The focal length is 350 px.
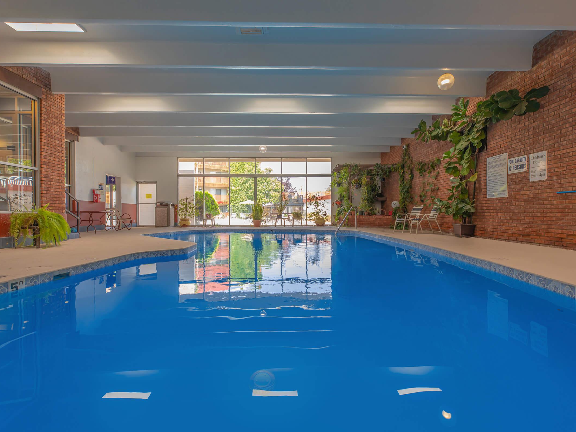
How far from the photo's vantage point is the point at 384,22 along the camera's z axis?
4.32 m

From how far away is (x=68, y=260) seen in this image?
435cm

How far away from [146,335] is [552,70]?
6748mm

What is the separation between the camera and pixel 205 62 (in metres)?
5.45

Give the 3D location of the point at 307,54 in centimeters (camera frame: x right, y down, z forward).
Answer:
(32, -254, 551)

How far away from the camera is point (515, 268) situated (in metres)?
3.57

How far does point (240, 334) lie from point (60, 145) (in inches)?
272

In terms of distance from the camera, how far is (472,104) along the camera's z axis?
25.8ft

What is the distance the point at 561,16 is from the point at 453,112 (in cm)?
353

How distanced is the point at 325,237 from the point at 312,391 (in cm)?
829

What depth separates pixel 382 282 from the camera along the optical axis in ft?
12.7

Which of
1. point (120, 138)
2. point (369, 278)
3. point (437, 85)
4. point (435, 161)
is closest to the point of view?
point (369, 278)

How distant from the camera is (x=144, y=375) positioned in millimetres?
1715

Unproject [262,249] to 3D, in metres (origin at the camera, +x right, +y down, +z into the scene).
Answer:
(-0.51, 0.67, 7.04)

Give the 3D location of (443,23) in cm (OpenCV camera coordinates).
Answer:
(193, -239, 429)

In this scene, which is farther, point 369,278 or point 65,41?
point 65,41

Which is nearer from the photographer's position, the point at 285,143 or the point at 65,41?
the point at 65,41

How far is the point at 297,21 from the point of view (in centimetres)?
429

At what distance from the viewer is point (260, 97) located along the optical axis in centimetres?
795

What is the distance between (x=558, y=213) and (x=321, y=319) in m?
4.97

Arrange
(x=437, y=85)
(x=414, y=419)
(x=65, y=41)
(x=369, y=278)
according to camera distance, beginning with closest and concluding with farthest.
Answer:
(x=414, y=419)
(x=369, y=278)
(x=65, y=41)
(x=437, y=85)

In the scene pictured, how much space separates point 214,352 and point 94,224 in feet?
35.5

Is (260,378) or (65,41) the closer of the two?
(260,378)
